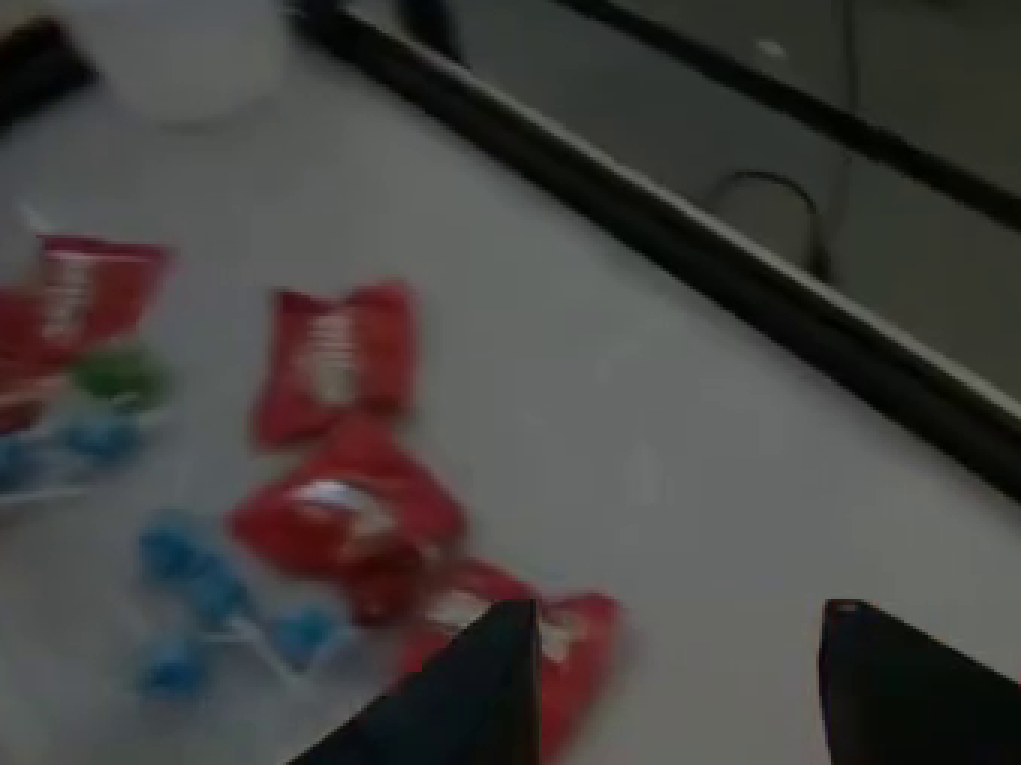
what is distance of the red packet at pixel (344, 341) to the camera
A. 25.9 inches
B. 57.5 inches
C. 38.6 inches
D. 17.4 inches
D. 17.4 inches

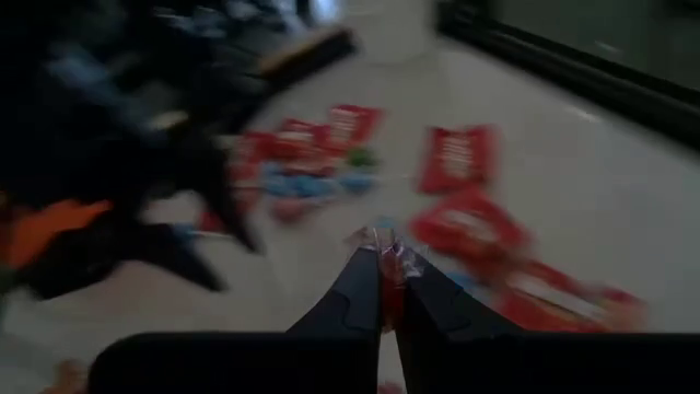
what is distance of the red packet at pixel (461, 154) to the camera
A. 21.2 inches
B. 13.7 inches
B. 13.7 inches

